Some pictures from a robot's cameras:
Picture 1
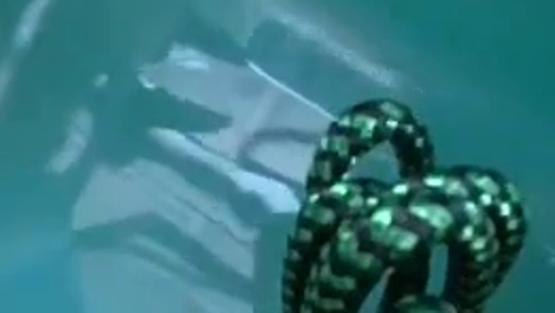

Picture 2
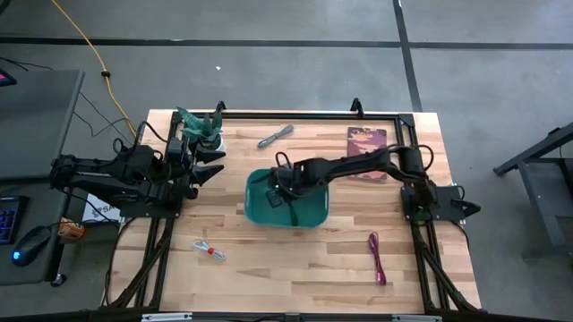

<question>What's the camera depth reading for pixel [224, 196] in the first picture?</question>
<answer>16 centimetres.</answer>
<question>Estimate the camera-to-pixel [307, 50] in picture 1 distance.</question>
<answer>15 centimetres.</answer>
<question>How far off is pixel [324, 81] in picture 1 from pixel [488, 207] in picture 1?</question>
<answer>8 centimetres.</answer>
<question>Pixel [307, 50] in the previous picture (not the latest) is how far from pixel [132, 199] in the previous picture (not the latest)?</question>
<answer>5 centimetres.</answer>
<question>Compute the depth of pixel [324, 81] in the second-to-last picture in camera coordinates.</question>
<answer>15 centimetres.</answer>
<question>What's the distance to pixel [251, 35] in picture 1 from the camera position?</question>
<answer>15 centimetres.</answer>
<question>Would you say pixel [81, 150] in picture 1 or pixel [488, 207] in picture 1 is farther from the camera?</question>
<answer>Pixel [81, 150] in picture 1.</answer>
